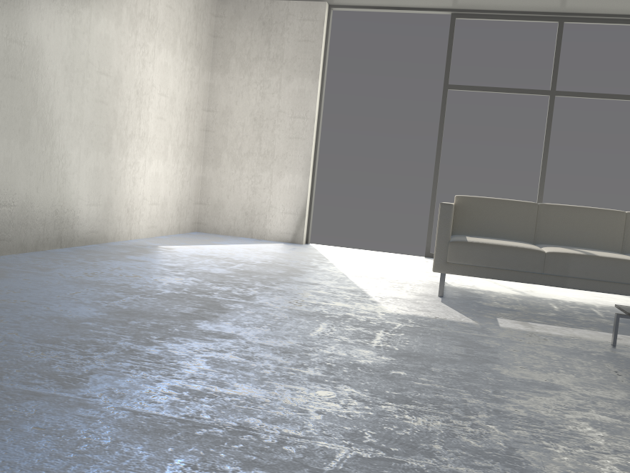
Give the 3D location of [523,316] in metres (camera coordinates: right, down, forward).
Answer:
(1.17, 0.45, 3.58)

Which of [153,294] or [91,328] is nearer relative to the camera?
[91,328]

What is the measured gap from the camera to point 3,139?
12.5 feet

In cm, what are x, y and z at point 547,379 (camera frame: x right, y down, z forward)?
(84, 52, 232)

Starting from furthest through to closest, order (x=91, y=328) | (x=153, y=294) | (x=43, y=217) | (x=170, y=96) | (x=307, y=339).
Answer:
(x=170, y=96)
(x=43, y=217)
(x=153, y=294)
(x=307, y=339)
(x=91, y=328)

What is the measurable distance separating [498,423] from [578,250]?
245 centimetres

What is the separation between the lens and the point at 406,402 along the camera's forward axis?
1.90m

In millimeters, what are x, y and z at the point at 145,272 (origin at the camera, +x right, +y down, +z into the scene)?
(-1023, 217, 3816)

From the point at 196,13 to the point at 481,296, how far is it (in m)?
4.00

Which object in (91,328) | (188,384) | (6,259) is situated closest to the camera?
(188,384)

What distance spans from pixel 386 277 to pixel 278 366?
262 cm

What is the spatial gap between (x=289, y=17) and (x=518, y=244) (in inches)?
149

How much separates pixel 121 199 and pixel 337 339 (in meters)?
3.20

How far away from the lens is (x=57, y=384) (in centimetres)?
176

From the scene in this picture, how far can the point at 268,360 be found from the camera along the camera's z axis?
7.23 ft

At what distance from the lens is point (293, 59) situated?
21.4ft

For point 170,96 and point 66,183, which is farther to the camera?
point 170,96

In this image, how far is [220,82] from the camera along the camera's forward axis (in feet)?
22.0

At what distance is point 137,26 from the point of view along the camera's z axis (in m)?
5.17

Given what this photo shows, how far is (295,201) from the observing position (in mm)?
6612

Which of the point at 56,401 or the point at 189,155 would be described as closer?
the point at 56,401

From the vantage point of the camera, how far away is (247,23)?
662 cm

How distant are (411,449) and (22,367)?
115cm
